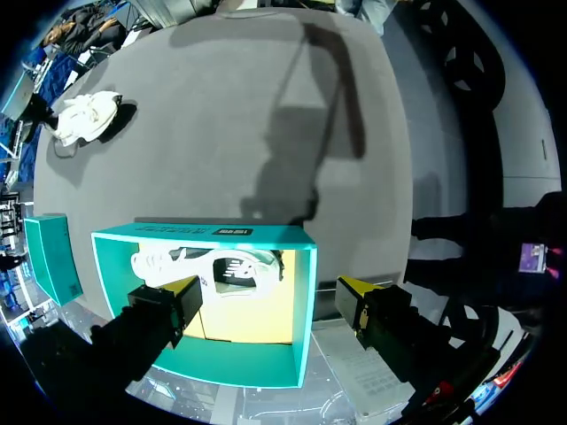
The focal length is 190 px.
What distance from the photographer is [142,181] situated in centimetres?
33.3

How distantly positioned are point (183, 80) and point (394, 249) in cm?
62.4

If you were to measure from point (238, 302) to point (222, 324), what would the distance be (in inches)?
3.09

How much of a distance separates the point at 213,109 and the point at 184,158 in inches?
4.55

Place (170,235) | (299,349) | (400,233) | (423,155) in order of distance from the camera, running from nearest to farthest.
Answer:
(170,235) → (299,349) → (400,233) → (423,155)

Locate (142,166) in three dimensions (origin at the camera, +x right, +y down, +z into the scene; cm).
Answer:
(-30.1, -10.0, 33.0)

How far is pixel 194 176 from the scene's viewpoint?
336 mm

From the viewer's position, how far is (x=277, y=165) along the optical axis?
33.9 cm

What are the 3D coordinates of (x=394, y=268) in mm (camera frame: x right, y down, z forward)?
(278, 135, 368)

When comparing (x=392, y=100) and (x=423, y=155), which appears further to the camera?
(x=423, y=155)

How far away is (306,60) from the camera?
1.040ft

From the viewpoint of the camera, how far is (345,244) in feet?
1.17

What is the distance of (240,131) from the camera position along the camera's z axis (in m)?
0.33

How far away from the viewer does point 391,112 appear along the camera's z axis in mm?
334

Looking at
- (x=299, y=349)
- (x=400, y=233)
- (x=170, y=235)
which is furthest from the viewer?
(x=400, y=233)

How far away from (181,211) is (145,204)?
9.7 centimetres

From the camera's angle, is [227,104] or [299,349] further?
[227,104]

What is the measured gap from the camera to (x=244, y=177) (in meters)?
0.34

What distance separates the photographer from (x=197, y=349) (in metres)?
0.32

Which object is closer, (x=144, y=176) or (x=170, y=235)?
(x=170, y=235)

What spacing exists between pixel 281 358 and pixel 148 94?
2.273ft

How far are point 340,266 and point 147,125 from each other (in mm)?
532

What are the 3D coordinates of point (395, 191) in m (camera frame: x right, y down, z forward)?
(0.258, -0.044, 0.351)
